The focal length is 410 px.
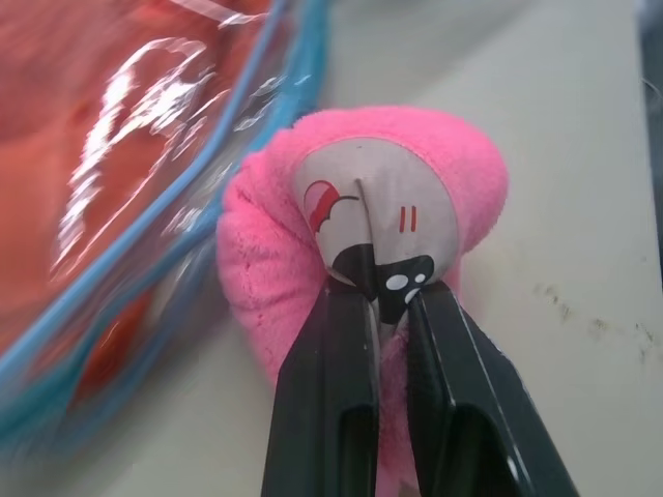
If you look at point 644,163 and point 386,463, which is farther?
point 644,163

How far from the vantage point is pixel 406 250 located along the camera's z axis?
0.075m

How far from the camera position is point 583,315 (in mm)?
133

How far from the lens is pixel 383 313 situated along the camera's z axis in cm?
7.5

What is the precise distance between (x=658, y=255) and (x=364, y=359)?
0.135 meters

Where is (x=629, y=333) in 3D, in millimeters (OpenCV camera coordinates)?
(95, 27, 129)

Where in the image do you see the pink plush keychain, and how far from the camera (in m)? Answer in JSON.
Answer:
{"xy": [357, 243], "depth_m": 0.076}

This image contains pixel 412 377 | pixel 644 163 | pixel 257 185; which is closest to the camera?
pixel 412 377

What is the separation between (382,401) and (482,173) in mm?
51

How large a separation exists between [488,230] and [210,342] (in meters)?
0.089

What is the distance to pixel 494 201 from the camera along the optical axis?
9.0cm

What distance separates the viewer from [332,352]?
6.4cm

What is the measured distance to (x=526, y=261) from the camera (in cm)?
14.2

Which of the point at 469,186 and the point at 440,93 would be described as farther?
the point at 440,93

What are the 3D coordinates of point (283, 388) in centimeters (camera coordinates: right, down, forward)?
(-0.7, 2.1, 6.2)

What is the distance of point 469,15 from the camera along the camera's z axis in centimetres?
20.0

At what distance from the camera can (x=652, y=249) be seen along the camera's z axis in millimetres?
142

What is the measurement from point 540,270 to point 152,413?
0.440 feet
